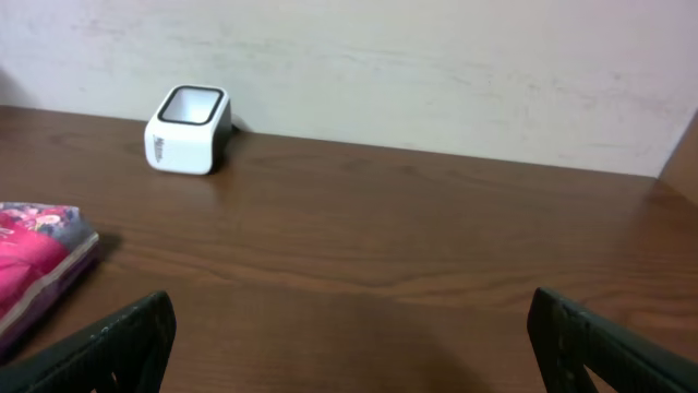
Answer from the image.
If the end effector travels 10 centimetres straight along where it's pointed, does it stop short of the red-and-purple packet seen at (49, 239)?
Yes.
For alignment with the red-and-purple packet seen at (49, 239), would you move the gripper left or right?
Left.
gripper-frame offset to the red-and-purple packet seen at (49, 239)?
22.6 centimetres to the left, 7.0 centimetres down, 15.5 centimetres forward.
